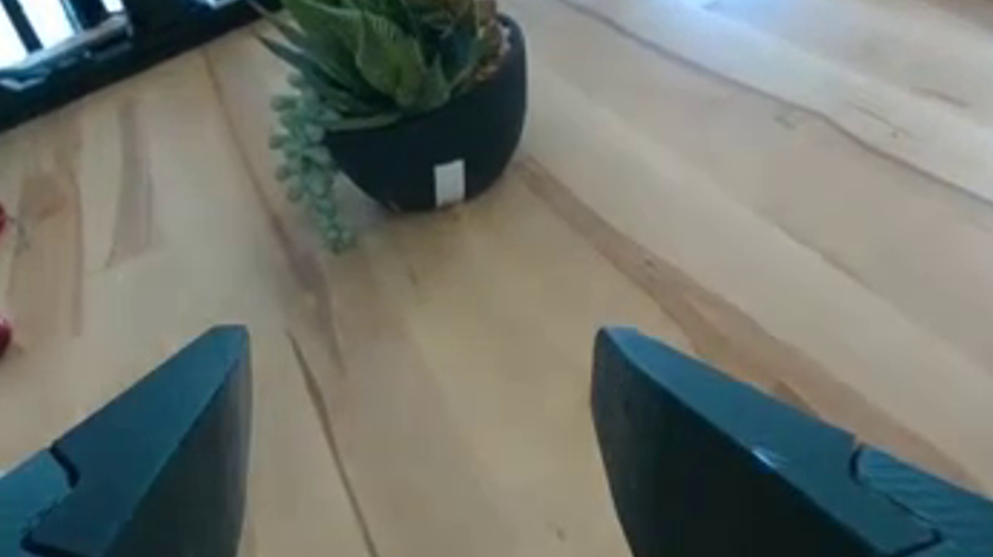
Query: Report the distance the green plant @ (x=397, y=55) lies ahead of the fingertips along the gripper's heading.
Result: 26.0cm
